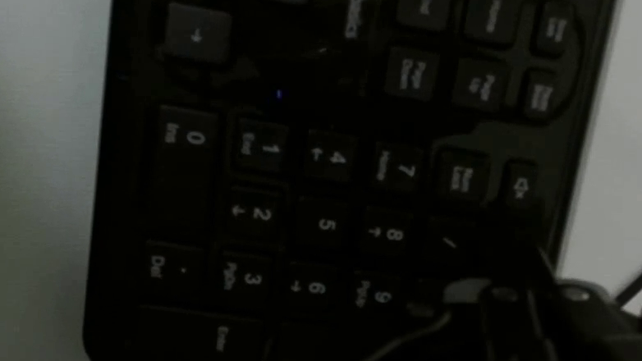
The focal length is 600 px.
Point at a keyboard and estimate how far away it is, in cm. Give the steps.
Pixel: (356, 50)
Edge pixels: (101, 125), (577, 166)
Size in pixels = √((577 - 101)² + (166 - 125)²) = 478 px
Real size ≈ 13.6 cm
Distance from the camera = focal length × real size / size in pixels = 600 × 13.6 / 478 = 17.1 cm
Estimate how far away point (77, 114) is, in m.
0.17
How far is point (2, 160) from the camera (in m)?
0.17
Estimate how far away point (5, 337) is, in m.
0.18
